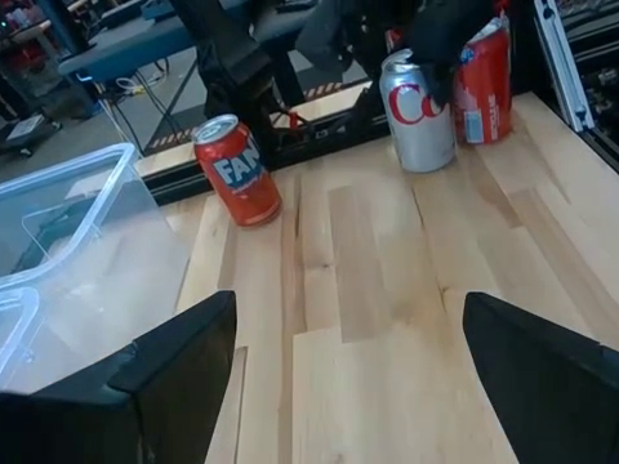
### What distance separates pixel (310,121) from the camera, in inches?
24.0 in

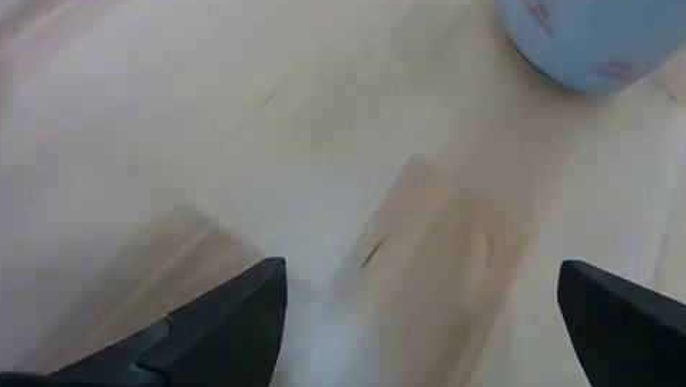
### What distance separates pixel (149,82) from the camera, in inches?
4.8 in

